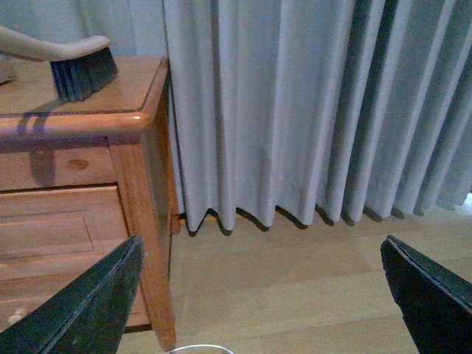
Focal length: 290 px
Relative to my fingertips, how far to the side is the brush handle near 41,51 (inches)?
Left: 8.8in
Looking through the gripper camera, what's the vertical distance between the gripper's aim line and the brush handle near 41,51 (inches)?
Up: 1.3in
